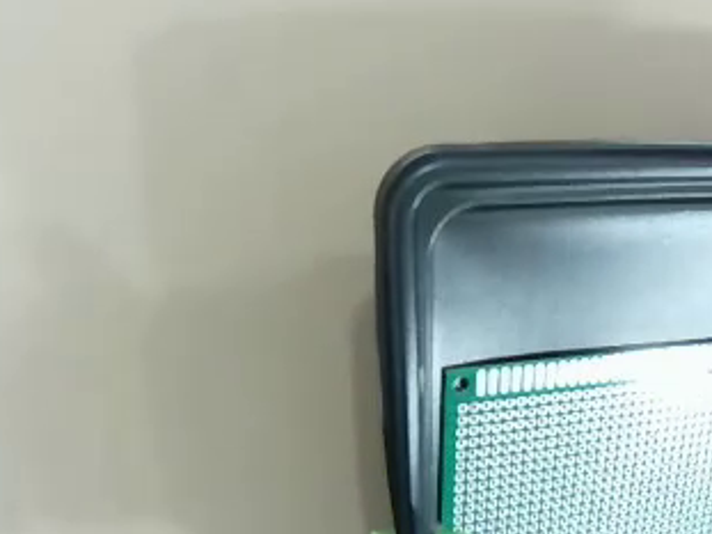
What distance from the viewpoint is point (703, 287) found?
148 millimetres

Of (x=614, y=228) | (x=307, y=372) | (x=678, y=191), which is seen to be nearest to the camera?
(x=678, y=191)

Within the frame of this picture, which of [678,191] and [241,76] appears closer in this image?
[678,191]

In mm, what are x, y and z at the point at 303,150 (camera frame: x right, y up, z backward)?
(-10, 22, -156)

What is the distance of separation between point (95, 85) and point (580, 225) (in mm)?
91

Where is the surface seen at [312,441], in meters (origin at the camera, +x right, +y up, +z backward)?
(-0.009, -0.036, -0.168)

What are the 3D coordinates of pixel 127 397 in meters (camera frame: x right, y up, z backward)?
(-0.046, -0.025, -0.158)

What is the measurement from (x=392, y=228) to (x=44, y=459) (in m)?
0.09

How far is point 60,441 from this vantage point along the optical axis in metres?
0.16

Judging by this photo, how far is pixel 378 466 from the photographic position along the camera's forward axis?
172mm

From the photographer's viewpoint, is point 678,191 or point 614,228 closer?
point 678,191

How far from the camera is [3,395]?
0.15 meters

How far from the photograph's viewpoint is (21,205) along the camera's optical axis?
0.482 feet

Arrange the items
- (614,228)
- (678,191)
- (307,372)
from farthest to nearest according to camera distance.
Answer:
(307,372) → (614,228) → (678,191)

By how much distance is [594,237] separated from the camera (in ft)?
0.47

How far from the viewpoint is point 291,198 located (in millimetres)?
157

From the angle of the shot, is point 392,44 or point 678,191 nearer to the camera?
point 678,191

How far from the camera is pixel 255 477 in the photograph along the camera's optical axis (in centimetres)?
16.7

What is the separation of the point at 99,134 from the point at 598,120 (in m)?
0.10

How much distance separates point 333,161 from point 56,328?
6.2 centimetres

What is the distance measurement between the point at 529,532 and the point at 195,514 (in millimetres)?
69

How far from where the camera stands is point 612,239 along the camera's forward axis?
0.467 feet

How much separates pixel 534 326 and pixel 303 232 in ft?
0.16
